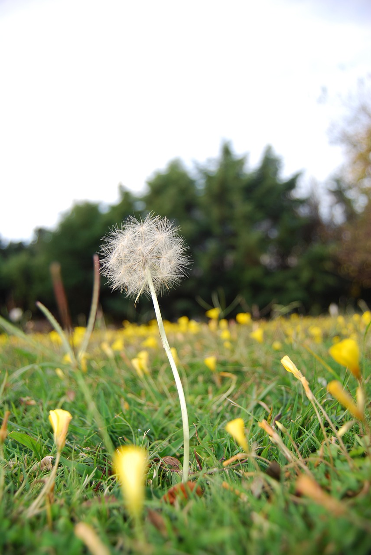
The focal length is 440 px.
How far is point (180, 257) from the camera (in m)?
0.297
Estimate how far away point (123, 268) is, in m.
0.280
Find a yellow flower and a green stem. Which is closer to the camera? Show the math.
Yellow flower: pixel (132, 475), depth ≈ 16.3 cm
Green stem: pixel (175, 378), depth ≈ 23.2 cm
Comparison: 16.3 < 23.2
Answer: yellow flower
